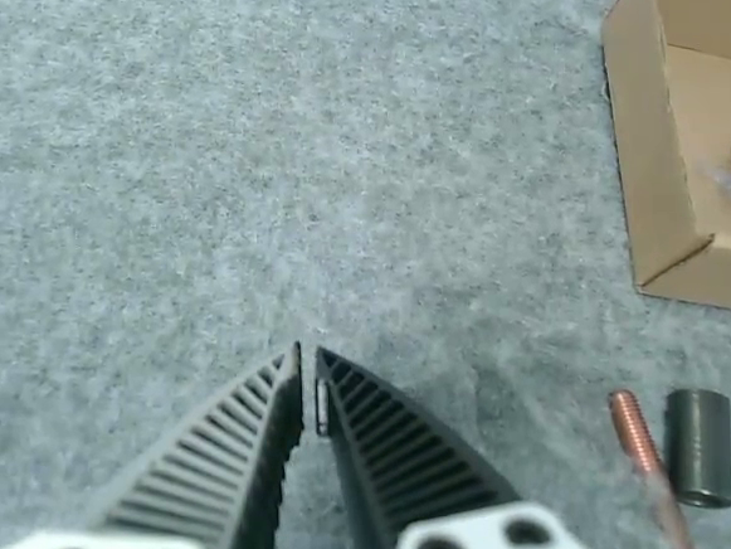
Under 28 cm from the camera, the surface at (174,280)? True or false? true
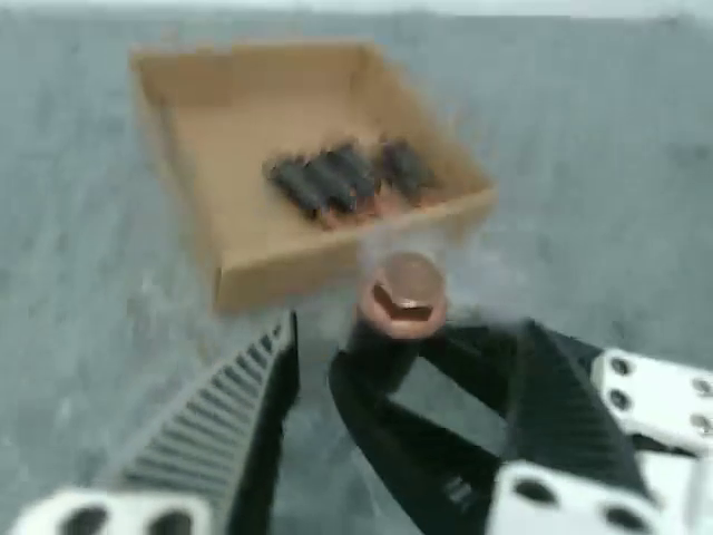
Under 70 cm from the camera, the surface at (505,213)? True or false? true
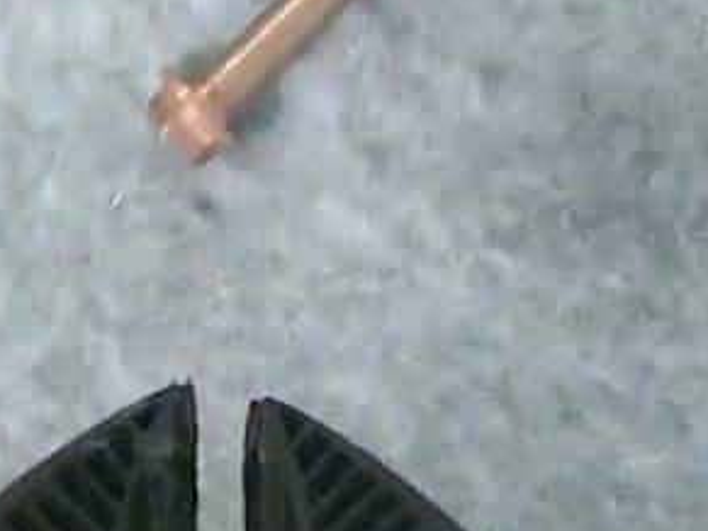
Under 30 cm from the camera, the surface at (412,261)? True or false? true
